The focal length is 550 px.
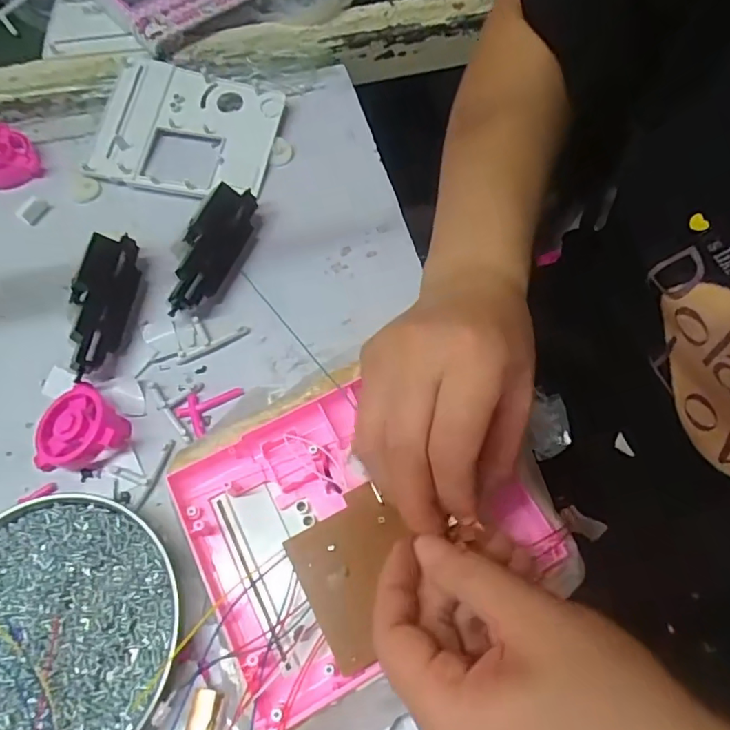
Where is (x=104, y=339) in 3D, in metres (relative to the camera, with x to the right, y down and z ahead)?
(-0.171, -0.016, 0.360)

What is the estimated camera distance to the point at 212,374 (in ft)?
1.182

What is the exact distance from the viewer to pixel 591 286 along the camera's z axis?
1.236ft

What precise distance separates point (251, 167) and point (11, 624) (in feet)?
1.107

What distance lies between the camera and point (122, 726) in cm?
26.5

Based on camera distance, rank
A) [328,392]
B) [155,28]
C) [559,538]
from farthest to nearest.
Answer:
[155,28], [328,392], [559,538]

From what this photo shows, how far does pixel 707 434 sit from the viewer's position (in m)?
0.256

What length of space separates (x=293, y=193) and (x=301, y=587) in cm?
29.2

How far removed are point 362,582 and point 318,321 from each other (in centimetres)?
17.7

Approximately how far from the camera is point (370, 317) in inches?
14.98

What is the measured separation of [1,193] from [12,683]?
34.3cm

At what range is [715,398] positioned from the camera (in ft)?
0.786

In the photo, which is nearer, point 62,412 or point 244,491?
point 244,491

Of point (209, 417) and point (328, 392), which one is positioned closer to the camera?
point (328, 392)

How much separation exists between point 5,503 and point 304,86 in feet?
1.282

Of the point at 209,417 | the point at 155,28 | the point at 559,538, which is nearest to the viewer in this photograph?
the point at 559,538

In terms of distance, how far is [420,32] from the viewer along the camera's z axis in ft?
1.631

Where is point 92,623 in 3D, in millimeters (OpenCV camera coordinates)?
(-142, 135, 288)

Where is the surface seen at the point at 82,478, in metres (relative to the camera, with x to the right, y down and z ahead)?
(-0.171, 0.068, 0.332)

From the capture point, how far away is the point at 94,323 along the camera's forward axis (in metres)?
0.359

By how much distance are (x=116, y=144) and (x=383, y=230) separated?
0.221 meters

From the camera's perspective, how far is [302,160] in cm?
44.2
